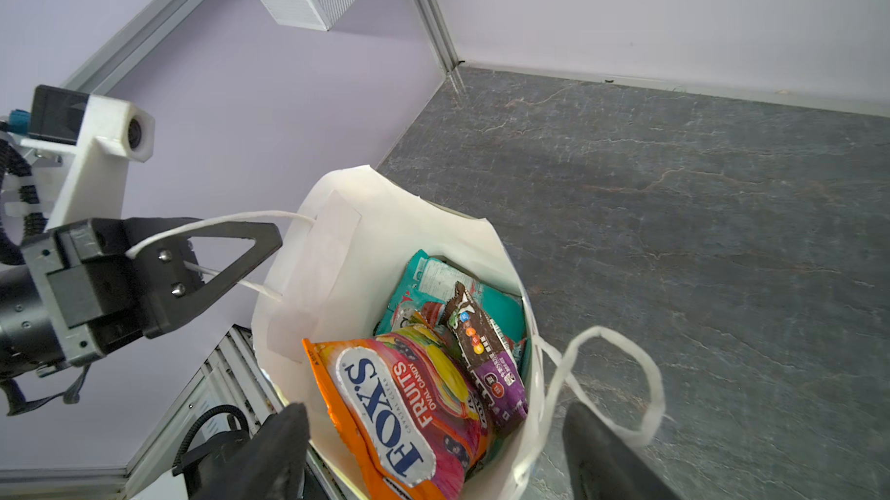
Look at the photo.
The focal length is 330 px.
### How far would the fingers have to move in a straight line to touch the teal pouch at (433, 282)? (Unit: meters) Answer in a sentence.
From the end effector fingertips to the teal pouch at (433, 282) it is 0.244 m.

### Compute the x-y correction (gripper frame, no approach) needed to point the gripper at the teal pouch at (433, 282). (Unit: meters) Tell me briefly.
It's 0.001 m to the left and 0.103 m down.

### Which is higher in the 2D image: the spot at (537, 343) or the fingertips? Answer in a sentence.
In the 2D image, the spot at (537, 343) appears higher than the fingertips.

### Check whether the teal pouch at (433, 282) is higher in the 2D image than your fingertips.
Yes.

